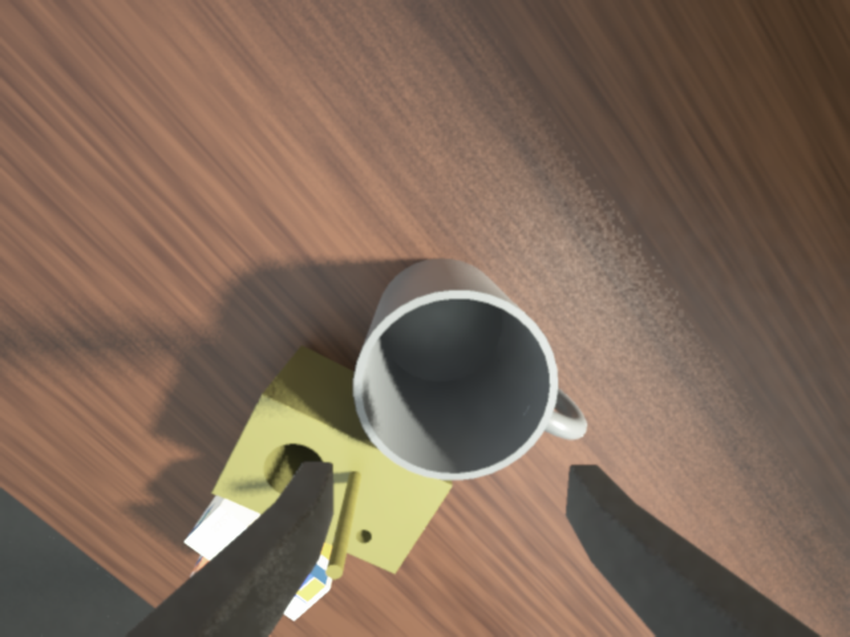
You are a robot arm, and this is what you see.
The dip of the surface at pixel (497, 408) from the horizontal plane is 90 deg.
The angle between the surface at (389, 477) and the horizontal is 0 deg.
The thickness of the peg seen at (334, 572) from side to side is 0.006 m.
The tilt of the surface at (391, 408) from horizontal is 90 deg.
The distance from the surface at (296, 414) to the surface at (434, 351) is 0.096 m.
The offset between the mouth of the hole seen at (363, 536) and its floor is 0.006 m.
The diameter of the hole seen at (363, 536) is 0.008 m.
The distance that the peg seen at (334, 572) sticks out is 0.057 m.
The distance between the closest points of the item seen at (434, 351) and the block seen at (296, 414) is 0.014 m.
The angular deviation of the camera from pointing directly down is 14 deg.
